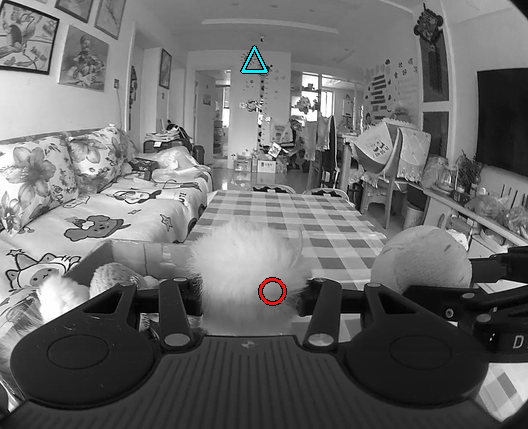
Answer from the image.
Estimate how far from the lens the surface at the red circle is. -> 4.3 inches
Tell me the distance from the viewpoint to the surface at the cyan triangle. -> 139.2 inches
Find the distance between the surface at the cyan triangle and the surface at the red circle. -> 167.2 inches
